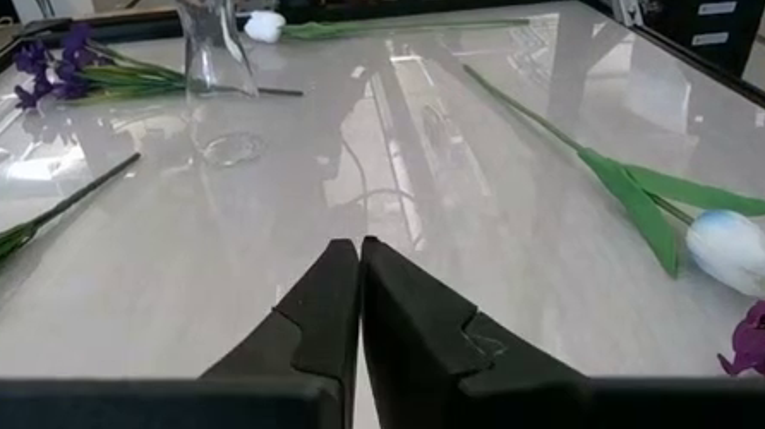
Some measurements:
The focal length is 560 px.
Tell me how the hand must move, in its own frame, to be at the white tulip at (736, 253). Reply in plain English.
The hand-frame displacement from the fingertips to the white tulip at (736, 253) is 19 cm to the right, 7 cm down and 14 cm forward.
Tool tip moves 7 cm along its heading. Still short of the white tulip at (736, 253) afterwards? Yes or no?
yes
